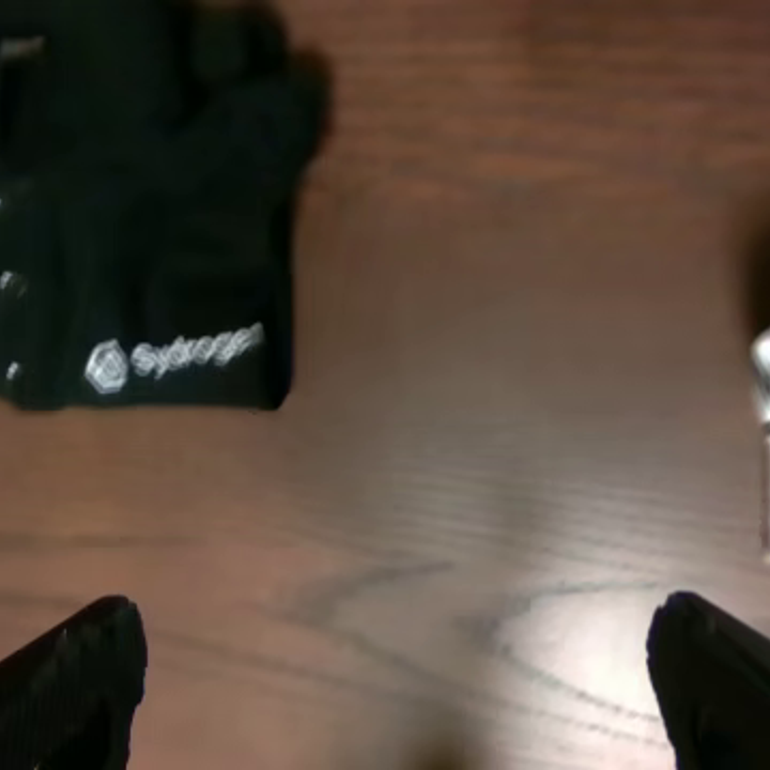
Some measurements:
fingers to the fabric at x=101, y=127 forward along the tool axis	26.2 centimetres
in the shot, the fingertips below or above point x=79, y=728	above
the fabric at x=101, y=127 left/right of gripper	left
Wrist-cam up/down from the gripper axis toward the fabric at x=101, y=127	up
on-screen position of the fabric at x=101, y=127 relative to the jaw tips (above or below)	above
